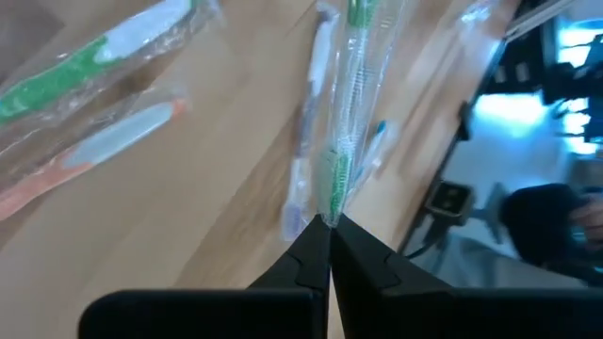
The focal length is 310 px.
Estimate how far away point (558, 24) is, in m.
0.581
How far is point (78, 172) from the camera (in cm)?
15.9
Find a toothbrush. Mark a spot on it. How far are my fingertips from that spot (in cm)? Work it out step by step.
Where the fingertips would meet: at (331, 225), depth ≈ 11.0 cm
Toothbrush: at (87, 154), depth ≈ 16.0 cm
Ahead = object depth − fingertip depth = 16.0 − 11.0 = 5.0 cm
Right of the fingertips ≈ -12.5 cm
Down from the fingertips ≈ -2.8 cm
Total distance = √(ahead² + right² + down²) = √(5.0² + (-12.5)² + (-2.8)²) = 13.8 cm
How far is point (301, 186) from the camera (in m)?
0.257
